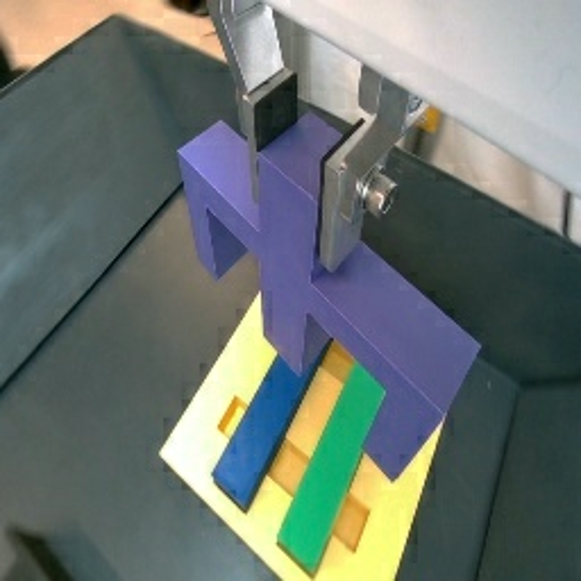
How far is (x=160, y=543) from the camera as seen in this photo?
0.365 metres

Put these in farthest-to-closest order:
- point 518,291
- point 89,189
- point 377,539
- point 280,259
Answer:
point 89,189 → point 518,291 → point 377,539 → point 280,259

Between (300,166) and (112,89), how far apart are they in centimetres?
51.6

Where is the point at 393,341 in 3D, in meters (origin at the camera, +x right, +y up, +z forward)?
(0.041, -0.015, 0.133)

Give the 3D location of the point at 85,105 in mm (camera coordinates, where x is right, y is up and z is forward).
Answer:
(-287, 200, 505)

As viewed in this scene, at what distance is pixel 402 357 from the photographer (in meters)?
0.130

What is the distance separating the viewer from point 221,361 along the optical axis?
1.293ft

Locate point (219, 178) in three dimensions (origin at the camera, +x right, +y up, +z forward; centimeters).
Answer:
(-3.2, 4.1, 17.2)

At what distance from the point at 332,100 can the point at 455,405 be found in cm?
36.9

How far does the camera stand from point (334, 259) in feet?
0.429

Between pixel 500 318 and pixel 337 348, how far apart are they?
19.3 centimetres

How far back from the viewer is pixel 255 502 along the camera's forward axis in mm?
332

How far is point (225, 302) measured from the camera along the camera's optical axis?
0.489 metres

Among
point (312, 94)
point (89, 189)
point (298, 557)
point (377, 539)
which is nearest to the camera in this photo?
point (298, 557)

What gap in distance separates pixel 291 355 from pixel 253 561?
0.250 meters

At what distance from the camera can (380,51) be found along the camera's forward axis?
0.069 meters

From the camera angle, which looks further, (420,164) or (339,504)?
(420,164)

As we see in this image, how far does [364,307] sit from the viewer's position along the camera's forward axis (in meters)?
0.139

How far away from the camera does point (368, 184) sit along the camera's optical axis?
107 mm

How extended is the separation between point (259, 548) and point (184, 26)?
81.9 cm

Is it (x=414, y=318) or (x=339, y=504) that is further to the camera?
(x=339, y=504)

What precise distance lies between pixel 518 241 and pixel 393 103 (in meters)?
0.343
